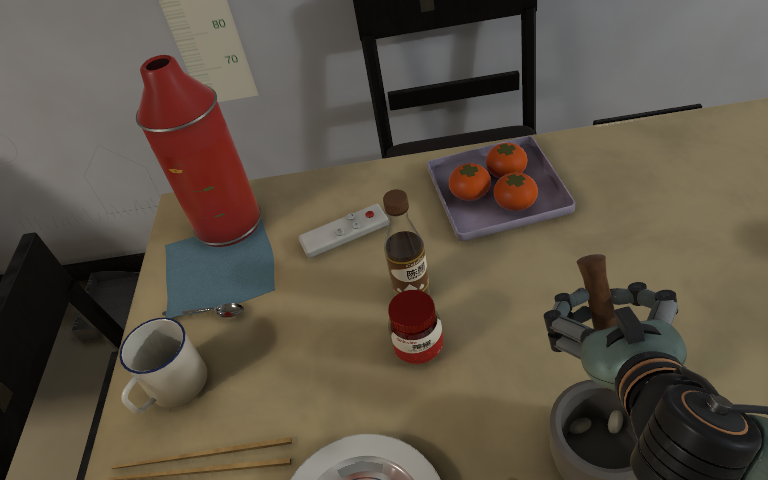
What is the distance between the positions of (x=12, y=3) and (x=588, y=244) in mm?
1430

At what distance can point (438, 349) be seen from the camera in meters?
0.855

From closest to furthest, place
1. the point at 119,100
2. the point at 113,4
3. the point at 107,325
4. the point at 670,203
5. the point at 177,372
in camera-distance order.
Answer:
1. the point at 177,372
2. the point at 670,203
3. the point at 107,325
4. the point at 113,4
5. the point at 119,100

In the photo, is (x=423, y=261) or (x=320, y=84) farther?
(x=320, y=84)

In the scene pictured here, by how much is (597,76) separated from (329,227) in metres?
1.071

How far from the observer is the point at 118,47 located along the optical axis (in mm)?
1591

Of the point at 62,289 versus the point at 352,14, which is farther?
the point at 352,14

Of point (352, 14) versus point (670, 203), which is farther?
point (352, 14)

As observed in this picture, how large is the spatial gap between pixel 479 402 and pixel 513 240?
0.961 ft

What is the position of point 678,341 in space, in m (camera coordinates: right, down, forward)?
(0.260, 0.089, 0.552)

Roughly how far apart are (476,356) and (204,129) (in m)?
0.516

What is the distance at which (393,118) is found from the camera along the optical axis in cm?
180.4

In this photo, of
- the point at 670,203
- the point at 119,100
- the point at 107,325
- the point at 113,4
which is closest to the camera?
the point at 670,203

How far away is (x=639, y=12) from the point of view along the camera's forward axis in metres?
1.623

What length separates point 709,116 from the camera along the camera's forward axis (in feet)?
3.743

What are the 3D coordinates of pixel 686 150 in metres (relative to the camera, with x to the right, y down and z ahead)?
(0.525, -0.155, 1.088)

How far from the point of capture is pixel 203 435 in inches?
33.08

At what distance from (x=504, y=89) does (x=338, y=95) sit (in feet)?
1.486

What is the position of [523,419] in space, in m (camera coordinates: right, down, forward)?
(0.176, 0.227, 0.791)

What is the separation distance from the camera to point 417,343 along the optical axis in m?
0.822

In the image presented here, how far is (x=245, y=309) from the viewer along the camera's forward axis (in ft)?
3.223

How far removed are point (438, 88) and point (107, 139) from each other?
95.1 centimetres

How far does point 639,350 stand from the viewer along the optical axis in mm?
538
